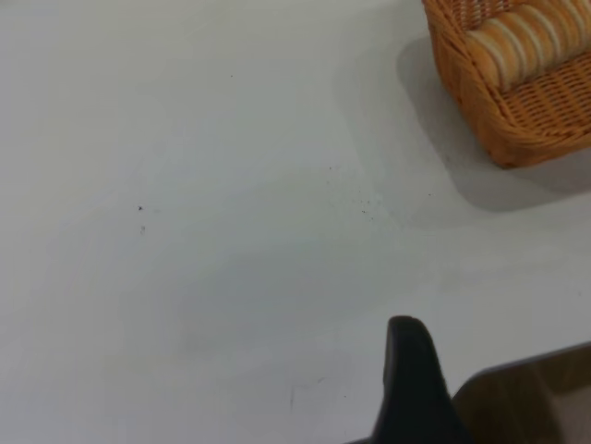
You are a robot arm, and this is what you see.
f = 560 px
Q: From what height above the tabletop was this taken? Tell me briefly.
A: The camera is 42.3 cm above the tabletop.
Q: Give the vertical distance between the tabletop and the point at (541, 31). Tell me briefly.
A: Relative to the tabletop, the height of the point at (541, 31) is 5.3 cm.
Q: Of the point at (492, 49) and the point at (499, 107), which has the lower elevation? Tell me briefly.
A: The one that's lower is the point at (492, 49).
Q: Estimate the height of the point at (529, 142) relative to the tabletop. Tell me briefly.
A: The point at (529, 142) is 9.4 cm above the tabletop.
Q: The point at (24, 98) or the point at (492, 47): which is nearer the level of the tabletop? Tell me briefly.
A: Of the point at (24, 98) and the point at (492, 47), the point at (24, 98) is lower.
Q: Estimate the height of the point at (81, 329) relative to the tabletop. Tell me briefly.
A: The point at (81, 329) is 0.0 cm above the tabletop.
